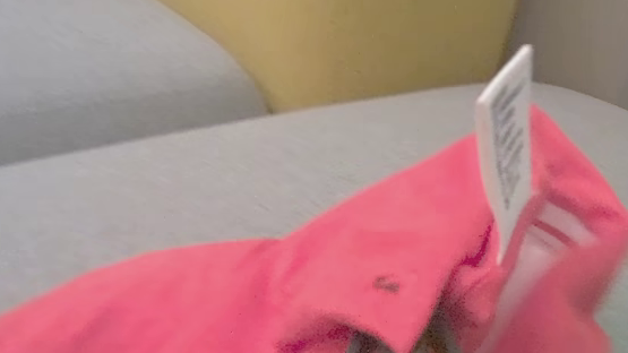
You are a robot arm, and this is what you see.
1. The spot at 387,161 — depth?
about 0.369 metres
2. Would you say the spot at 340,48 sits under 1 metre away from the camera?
yes
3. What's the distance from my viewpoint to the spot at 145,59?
about 0.568 metres
